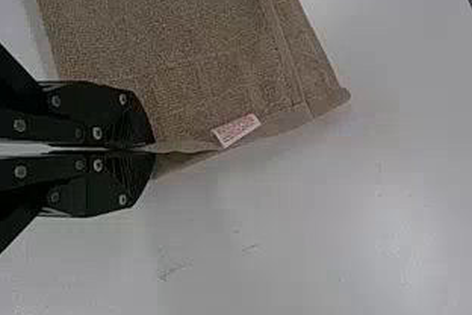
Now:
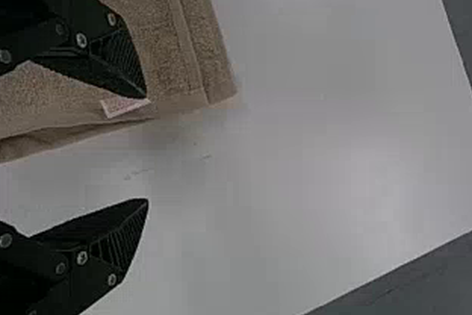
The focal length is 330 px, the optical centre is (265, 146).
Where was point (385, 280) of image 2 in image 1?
out of view
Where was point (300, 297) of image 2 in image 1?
out of view
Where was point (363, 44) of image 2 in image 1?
[417, 110]
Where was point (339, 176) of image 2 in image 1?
[402, 262]
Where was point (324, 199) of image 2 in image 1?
[386, 291]
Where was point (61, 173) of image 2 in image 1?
[89, 271]
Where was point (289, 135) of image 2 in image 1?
[343, 216]
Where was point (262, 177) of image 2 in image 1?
[315, 268]
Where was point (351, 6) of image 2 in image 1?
[401, 70]
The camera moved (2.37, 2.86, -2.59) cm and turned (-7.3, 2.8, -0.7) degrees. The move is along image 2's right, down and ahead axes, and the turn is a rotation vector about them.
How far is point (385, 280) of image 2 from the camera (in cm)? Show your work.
In image 1: out of view, so can't triangulate
Depth ≈ 118.1 cm
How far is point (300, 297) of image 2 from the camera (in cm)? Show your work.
In image 1: out of view, so can't triangulate
Depth ≈ 25.2 cm
